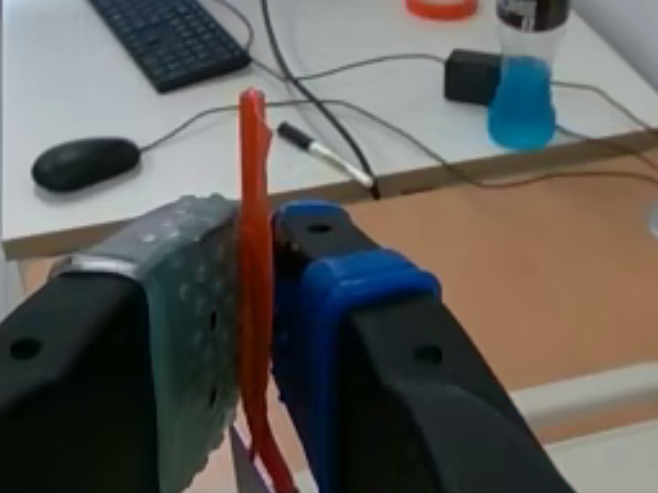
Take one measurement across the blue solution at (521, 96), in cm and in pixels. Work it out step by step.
Actual size ≈ 9.4 cm
Opposite edges: (521, 57), (521, 150)
Apparent size = 150 − 57 = 93 px
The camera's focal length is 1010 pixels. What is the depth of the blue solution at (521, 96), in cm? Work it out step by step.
Distance = focal length × actual size / apparent size = 1010 × 9.4 / 93 = 102.1 cm
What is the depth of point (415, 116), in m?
1.065
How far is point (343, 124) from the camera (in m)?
1.053
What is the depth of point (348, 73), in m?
1.138
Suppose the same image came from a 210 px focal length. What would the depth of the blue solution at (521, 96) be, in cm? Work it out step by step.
Distance = focal length × actual size / apparent size = 210 × 9.4 / 93 = 21.2 cm
